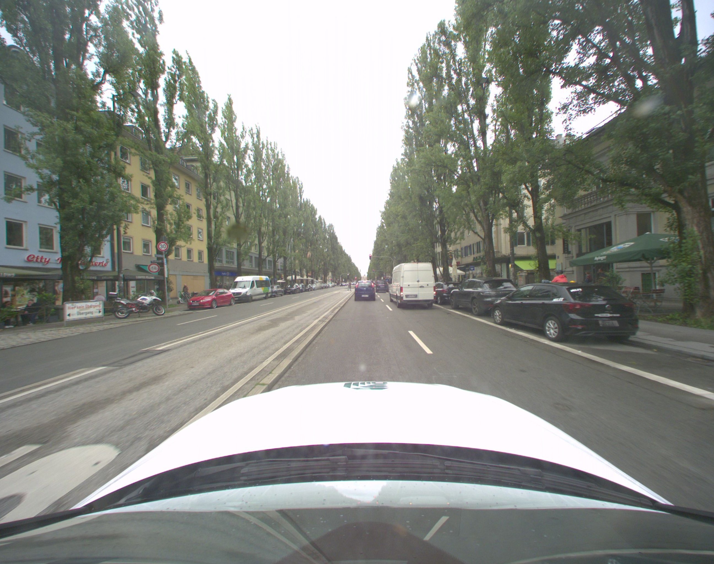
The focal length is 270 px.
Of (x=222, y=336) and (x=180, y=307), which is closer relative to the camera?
(x=222, y=336)

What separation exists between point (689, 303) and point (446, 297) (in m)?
9.57

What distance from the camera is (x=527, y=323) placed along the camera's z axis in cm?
760

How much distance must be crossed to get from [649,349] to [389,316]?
7.71 meters

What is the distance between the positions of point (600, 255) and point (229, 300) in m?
23.1

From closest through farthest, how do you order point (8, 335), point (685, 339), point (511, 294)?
point (685, 339)
point (511, 294)
point (8, 335)

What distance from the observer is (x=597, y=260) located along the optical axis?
10591mm

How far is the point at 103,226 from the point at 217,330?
14.3 meters

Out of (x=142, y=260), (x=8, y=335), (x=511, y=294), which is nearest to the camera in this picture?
(x=511, y=294)

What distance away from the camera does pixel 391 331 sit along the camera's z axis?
806 centimetres

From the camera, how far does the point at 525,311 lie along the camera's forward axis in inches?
297

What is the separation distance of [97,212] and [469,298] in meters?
20.6

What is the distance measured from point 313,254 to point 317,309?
214 feet

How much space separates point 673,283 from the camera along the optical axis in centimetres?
809

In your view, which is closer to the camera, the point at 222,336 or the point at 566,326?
the point at 566,326

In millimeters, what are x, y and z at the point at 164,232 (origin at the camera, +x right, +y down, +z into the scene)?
(-15139, -3641, 20480)

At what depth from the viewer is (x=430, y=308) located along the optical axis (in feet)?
46.8

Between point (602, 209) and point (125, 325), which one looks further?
point (602, 209)

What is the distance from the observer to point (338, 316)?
1189 centimetres

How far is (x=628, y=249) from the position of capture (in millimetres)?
9375

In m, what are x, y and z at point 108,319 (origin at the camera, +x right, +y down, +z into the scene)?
(-12.98, 1.99, 13.66)

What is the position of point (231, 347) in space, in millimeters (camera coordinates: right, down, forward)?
(-2995, 1512, 6132)

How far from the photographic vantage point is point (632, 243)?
390 inches
